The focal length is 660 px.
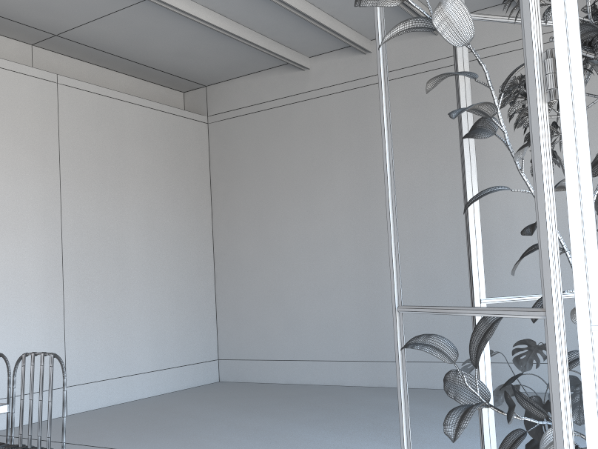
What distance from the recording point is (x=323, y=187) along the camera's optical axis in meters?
8.61

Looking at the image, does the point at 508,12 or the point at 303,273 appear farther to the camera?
the point at 303,273

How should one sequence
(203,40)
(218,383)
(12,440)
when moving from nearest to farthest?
1. (12,440)
2. (203,40)
3. (218,383)

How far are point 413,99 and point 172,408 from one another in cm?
457

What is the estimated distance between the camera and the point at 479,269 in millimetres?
2424

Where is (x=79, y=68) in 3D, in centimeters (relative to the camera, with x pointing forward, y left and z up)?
(858, 279, 198)

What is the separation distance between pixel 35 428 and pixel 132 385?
62.1 inches

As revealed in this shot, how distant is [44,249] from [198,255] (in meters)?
2.43

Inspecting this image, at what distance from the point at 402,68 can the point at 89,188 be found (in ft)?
13.3

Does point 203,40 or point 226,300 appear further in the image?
point 226,300

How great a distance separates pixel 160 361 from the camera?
28.1ft

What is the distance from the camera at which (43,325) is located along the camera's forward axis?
7.25 metres

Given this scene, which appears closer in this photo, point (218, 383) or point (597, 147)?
point (597, 147)

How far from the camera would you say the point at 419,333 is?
304 inches

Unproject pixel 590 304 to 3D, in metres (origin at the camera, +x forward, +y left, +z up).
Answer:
(1.27, -0.58, -0.16)

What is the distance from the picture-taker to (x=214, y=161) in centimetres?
969

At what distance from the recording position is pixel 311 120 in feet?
28.8

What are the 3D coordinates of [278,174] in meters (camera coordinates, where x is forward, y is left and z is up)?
(9.03, 0.27, 0.68)

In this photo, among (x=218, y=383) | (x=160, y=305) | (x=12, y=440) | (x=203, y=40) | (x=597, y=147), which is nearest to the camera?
(x=12, y=440)

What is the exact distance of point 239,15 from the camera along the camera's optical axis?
742 cm

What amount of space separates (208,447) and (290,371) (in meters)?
3.42

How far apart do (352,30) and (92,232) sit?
3.92 meters

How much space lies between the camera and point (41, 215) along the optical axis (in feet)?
24.2
